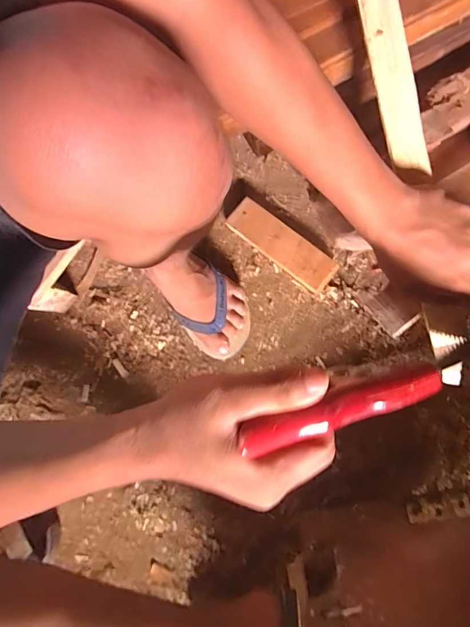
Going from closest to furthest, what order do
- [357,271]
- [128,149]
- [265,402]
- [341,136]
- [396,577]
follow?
1. [128,149]
2. [265,402]
3. [341,136]
4. [396,577]
5. [357,271]

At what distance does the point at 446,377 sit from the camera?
35.6cm

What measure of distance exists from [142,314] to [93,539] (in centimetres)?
32.8

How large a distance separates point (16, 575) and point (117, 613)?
4.36 inches

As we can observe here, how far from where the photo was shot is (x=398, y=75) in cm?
29.8

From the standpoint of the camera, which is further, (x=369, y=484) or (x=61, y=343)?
(x=61, y=343)

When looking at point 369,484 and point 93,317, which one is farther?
point 93,317

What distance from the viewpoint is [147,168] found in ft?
0.550

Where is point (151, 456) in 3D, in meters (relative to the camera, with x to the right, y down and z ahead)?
(-0.043, 0.075, 0.232)

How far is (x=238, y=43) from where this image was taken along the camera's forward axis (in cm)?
20.7

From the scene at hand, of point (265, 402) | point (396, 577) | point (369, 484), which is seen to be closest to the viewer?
point (265, 402)

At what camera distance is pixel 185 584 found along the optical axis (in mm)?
614

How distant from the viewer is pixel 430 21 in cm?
34.8

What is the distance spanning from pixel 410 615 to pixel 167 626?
257 millimetres

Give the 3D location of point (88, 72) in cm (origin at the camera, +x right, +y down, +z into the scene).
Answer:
(-5.7, -9.7, 14.9)

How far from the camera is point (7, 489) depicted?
259 mm

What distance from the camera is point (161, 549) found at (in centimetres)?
62.6

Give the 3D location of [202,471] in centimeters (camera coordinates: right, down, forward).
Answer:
(-1.4, 7.9, 21.9)

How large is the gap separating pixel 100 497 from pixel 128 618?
7.94 inches

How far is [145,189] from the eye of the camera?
17.5cm

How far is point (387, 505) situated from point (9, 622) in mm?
409

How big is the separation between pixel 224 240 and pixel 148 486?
39.0cm
